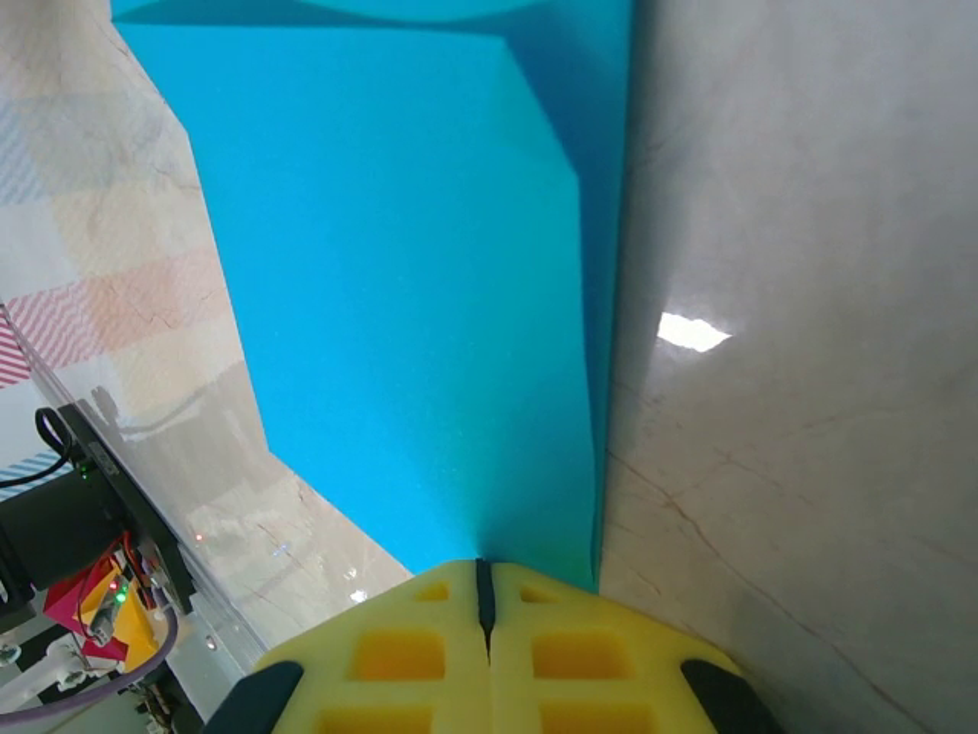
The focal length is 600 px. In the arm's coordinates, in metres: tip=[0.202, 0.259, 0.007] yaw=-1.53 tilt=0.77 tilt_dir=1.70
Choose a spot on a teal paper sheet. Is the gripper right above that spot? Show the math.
Teal paper sheet: at (413, 179)
Spot straight below the gripper: (501, 587)
Error right in the image ≈ -0.009 m
Error up in the image ≈ 0.061 m
Image right, in the arm's axes = (cos(yaw), sin(yaw)) = (cos(-1.53), sin(-1.53)) = (0.041, -0.999)
Image up, in the arm's axes = (-sin(yaw), cos(yaw)) = (0.999, 0.041)
Move = error right · image right + error up · image up = -0.009 · (0.041, -0.999) + 0.061 · (0.999, 0.041) = (0.061, 0.011) m
Goal = tip + move = (0.202, 0.259) + (0.061, 0.011) = (0.263, 0.270) m
Length of the move = √(0.061² + 0.011²) = 0.062 m
Lined up (within 0.02 m)? 0.062 ≥ 0.02, so no
